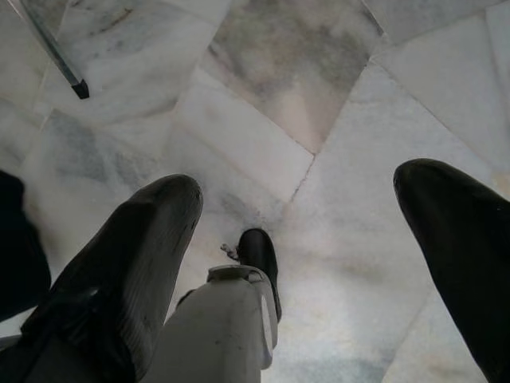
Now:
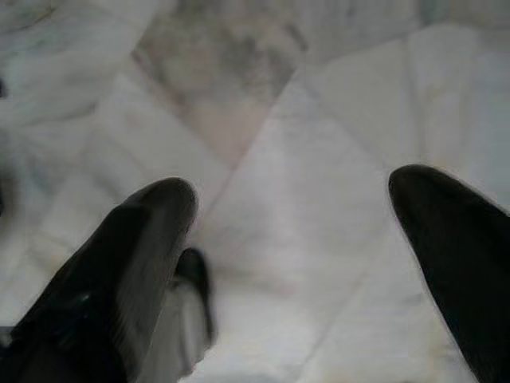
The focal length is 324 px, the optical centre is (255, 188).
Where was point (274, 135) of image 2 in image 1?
[354, 119]
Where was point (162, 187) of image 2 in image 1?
on the gripper
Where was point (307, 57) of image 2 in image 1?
[382, 39]
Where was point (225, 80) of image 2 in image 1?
[303, 69]
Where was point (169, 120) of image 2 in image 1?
[249, 110]
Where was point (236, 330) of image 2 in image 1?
[326, 315]
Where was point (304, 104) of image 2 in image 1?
[382, 87]
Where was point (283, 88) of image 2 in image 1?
[360, 72]
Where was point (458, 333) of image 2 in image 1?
on the gripper
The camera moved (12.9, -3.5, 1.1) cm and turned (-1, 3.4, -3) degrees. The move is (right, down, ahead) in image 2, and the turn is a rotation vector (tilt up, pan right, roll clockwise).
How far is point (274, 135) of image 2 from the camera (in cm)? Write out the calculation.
Match in image 1: (354, 119)
Lens distortion: small
Without the rotation = (354, 119) rotated by (1, -3.4, 3) degrees = (337, 119)
Parallax in x = 337 − 274 = 63 px
Pixels from centre = 337 − 255 = 82 px
Depth = (focal length × move right − pixels from centre × move ahead) / parallax = (324 × 12.9 − 82 × 1.1) / 63 = (4179.6 − 90.2) / 63 = 4089.4 / 63 = 64.9 cm
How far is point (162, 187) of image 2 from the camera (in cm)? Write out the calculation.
Match in image 1: it moves with the camera, so can't triangulate
Depth ≈ 9.4 cm
